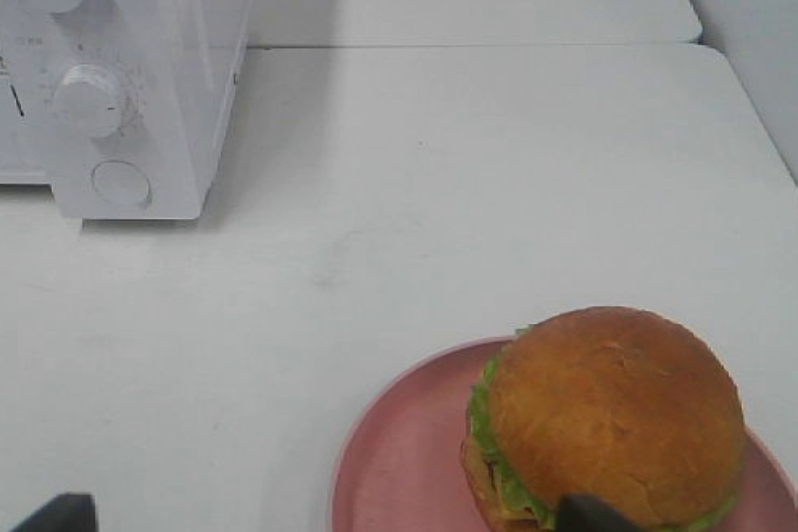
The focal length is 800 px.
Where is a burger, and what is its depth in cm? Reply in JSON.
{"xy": [608, 403], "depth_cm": 30.7}
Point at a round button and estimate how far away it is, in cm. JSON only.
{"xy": [121, 184], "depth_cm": 50.8}
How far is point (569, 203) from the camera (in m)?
0.549
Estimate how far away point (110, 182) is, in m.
0.509
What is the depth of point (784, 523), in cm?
35.5
